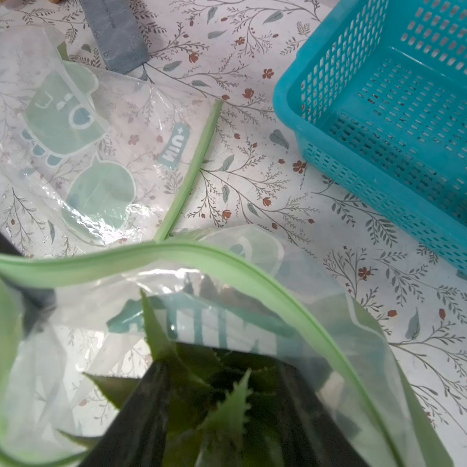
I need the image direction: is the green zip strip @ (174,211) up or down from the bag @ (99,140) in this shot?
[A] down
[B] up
A
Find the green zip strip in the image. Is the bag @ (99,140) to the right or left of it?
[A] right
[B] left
B
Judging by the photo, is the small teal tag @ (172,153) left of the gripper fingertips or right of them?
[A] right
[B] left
B
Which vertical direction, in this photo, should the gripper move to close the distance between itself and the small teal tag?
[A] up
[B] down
A
